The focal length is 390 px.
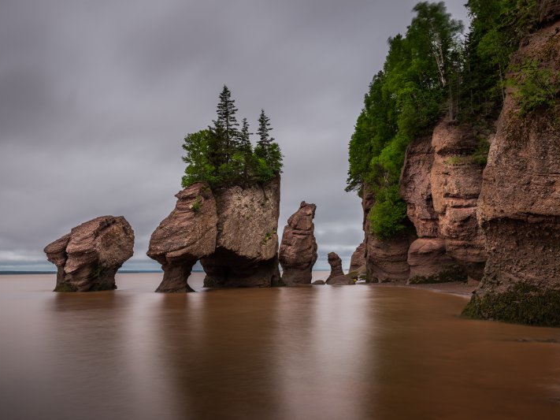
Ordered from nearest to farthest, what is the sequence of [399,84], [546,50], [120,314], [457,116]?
1. [546,50]
2. [120,314]
3. [457,116]
4. [399,84]

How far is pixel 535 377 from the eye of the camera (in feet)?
21.7

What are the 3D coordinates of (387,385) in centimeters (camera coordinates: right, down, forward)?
(179, 291, 635)

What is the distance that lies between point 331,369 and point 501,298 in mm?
8356

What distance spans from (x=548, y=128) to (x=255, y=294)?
20.5 meters

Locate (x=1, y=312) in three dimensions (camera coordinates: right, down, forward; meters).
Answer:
(-13.49, 4.96, 19.07)

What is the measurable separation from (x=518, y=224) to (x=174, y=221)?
23099 mm

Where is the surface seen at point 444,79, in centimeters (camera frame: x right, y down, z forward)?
(1377, -1094, 3191)

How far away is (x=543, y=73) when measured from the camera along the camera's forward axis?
12183 millimetres

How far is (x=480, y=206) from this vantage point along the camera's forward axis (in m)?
13.7

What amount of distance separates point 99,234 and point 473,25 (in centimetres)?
3431

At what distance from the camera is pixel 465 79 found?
28653mm

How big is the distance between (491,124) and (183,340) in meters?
24.3

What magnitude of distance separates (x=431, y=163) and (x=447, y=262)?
7.78 m

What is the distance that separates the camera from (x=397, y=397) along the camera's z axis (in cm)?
575

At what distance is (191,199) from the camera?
29982 mm

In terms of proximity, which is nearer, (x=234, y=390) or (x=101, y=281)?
(x=234, y=390)

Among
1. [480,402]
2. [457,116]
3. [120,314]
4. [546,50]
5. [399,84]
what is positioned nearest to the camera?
[480,402]

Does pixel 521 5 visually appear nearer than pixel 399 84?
Yes

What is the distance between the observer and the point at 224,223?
1279 inches

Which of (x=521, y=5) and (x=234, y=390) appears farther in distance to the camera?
(x=521, y=5)

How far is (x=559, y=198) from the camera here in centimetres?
1167

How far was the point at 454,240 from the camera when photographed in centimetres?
2502
